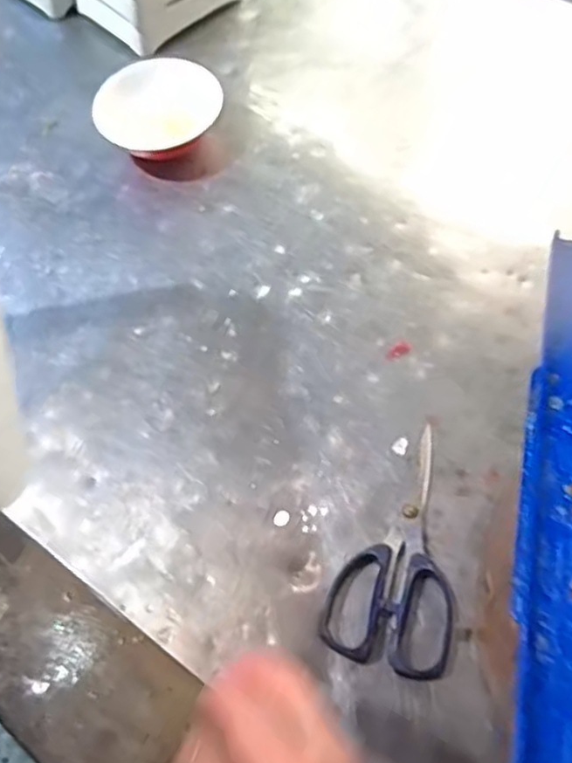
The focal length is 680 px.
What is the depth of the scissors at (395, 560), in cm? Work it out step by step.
Edge pixels: (431, 424), (356, 664)
Physical size across the view ≈ 18.0 cm
Apparent size = √((431 - 356)² + (664 - 424)²) = 251 px
Distance from the camera = focal length × physical size / apparent size = 680 × 18.0 / 251 = 48.8 cm
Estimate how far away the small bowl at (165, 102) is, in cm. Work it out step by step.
Edge pixels: (91, 106), (223, 106)
Physical size across the view ≈ 13.1 cm
Apparent size = 223 - 91 = 132 px
Distance from the camera = focal length × physical size / apparent size = 680 × 13.1 / 132 = 67.5 cm
